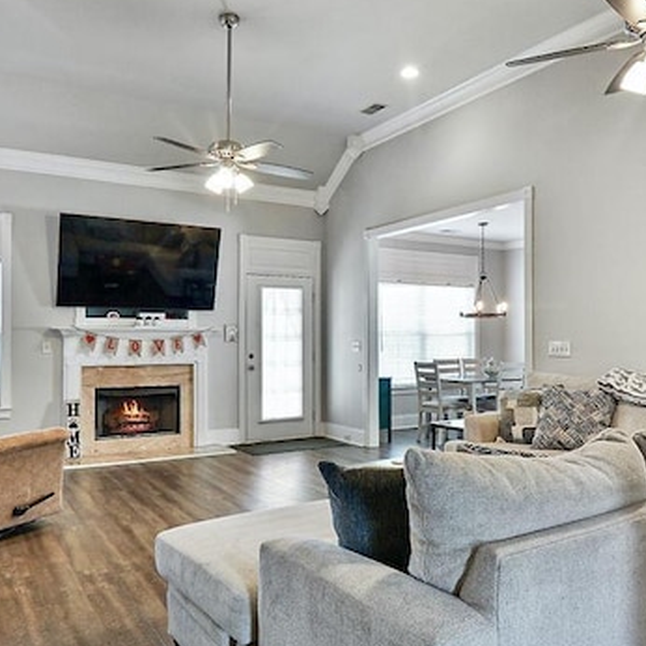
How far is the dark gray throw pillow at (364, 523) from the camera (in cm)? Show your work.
Opposite edges: (396, 463), (396, 569)
Physical size: about 28.5 cm
Apparent size = 569 - 463 = 106 px
Focal length: about 650 px
Distance from the camera = focal length * physical size / apparent size = 650 * 28.5 / 106 = 174.8 cm
